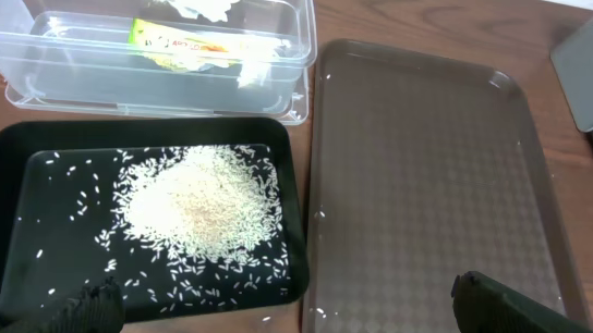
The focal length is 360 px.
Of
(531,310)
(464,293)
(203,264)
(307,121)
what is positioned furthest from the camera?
(307,121)

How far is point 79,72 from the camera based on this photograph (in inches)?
12.94

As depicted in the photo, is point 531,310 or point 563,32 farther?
point 563,32

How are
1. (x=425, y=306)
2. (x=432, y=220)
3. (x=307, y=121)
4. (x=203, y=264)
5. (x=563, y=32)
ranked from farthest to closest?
(x=563, y=32) → (x=307, y=121) → (x=432, y=220) → (x=425, y=306) → (x=203, y=264)

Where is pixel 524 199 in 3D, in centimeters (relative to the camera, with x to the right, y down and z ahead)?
(27.7, 4.0, 43.4)

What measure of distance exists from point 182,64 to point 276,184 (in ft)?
0.497

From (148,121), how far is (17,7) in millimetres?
193

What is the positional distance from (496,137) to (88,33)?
1.755 feet

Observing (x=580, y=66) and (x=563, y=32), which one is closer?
(x=580, y=66)

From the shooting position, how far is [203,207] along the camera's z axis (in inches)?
13.65

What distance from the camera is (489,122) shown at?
48.1cm

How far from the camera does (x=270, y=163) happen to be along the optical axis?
0.389m

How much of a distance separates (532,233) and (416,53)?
0.270 metres

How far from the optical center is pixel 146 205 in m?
0.340

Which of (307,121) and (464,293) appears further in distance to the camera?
(307,121)

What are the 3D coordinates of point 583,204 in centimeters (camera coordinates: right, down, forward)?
(36.1, 4.7, 45.2)

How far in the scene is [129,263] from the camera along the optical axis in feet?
1.032

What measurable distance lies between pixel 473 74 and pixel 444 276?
0.300 metres

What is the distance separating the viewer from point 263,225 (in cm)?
35.5

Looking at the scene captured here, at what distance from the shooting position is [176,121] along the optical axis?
35.1cm

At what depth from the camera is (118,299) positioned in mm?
93

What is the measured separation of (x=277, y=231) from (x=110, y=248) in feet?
0.512

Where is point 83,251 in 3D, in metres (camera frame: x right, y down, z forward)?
(-0.193, 0.077, 0.312)
